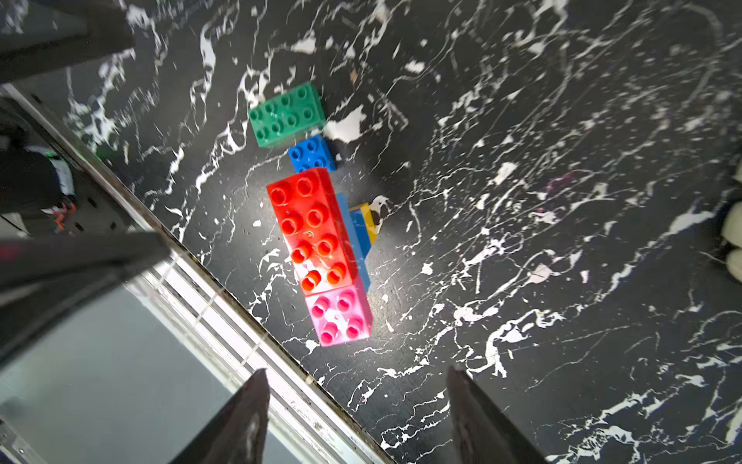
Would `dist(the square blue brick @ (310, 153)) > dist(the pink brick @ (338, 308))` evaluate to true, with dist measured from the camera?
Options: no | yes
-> yes
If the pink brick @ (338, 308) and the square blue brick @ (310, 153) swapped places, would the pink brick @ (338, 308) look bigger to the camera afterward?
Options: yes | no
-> no
